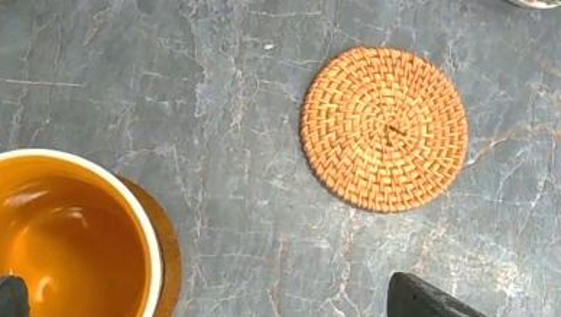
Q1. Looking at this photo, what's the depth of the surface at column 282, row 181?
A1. roughly 0.363 meters

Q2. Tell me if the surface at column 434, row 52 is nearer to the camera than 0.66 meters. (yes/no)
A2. yes

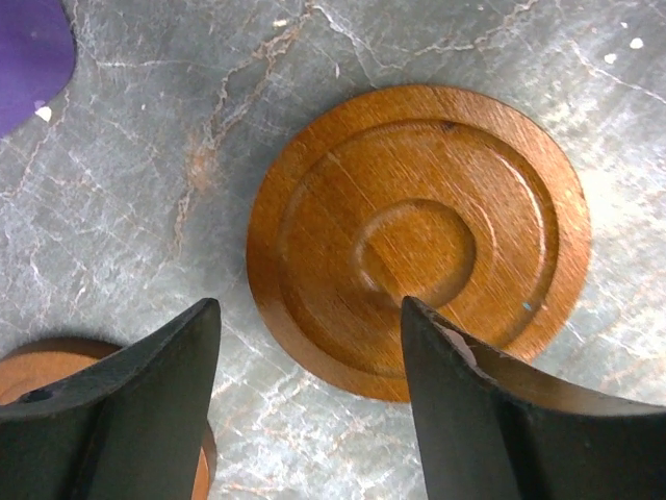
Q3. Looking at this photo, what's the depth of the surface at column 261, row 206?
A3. roughly 0.142 meters

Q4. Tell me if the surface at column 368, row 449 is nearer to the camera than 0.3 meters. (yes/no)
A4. yes

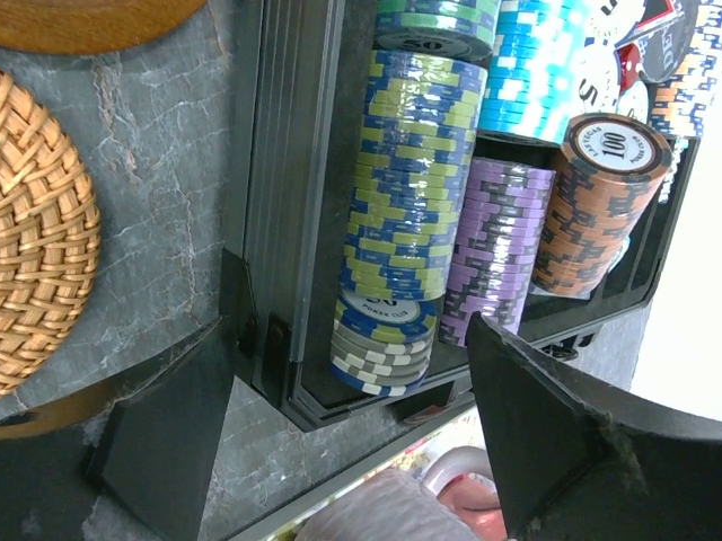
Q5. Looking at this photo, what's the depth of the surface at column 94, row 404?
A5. roughly 0.081 meters

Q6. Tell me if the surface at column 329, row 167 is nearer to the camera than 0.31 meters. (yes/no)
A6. yes

